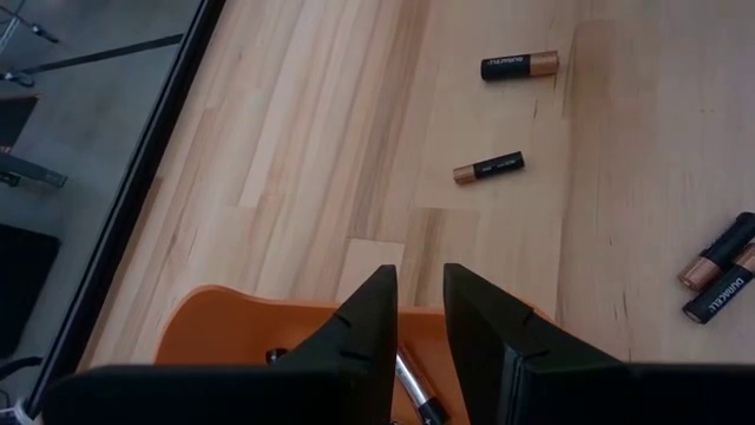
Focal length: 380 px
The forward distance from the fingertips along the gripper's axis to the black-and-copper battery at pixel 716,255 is 6.2 cm.
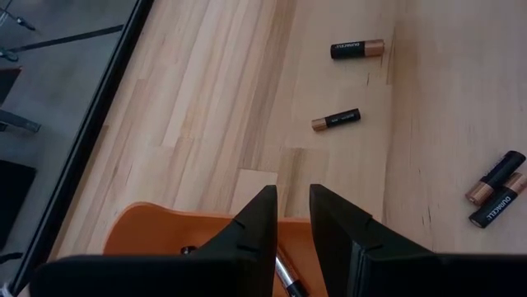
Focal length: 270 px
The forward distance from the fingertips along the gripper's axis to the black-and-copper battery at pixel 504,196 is 5.5 cm.
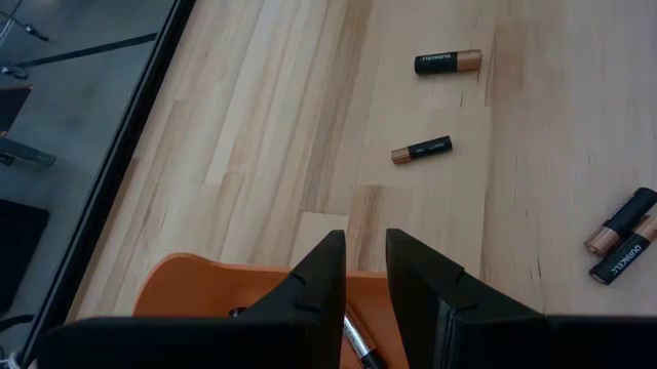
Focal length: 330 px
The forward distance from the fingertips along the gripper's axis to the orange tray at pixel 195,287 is 8.9 cm.
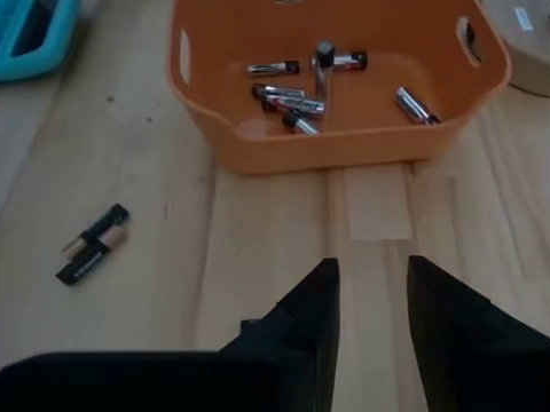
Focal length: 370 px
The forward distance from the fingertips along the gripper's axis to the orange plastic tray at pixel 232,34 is 22.9 cm.
